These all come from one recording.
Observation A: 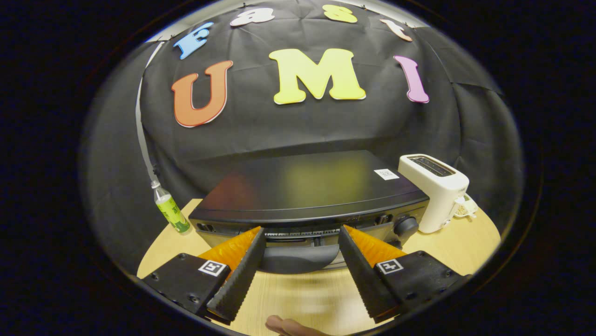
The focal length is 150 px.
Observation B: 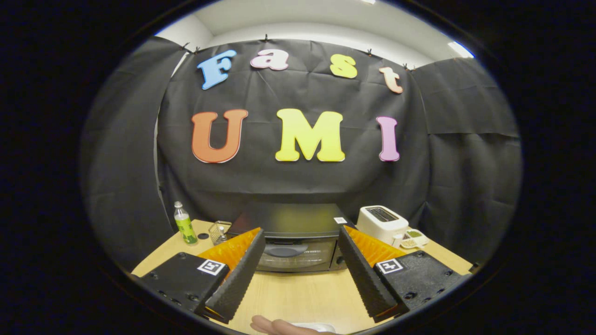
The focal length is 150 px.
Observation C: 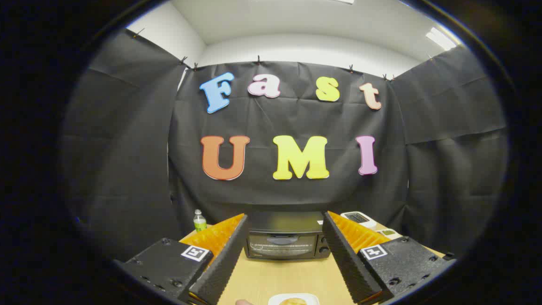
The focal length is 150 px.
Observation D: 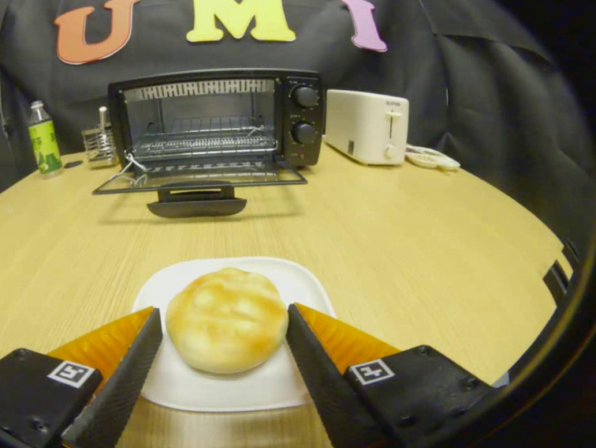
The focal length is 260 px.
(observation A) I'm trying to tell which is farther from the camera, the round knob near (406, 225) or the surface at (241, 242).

round knob near (406, 225)

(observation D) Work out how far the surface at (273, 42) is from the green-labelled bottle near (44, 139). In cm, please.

71.4

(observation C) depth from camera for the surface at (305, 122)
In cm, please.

99.9

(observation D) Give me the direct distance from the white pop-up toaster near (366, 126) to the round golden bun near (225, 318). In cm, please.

45.8

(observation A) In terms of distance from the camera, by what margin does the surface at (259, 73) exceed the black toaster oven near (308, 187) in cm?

22.6

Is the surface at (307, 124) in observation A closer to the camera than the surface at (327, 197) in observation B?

Yep.

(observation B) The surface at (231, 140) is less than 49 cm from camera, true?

Nope.

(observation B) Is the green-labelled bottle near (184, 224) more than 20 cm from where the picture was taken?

Yep.

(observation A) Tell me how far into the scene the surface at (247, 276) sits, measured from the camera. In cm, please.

7.8

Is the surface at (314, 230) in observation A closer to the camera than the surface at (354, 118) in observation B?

Yep.

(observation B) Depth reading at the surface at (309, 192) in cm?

71.5

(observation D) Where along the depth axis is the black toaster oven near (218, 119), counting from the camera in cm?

52.2

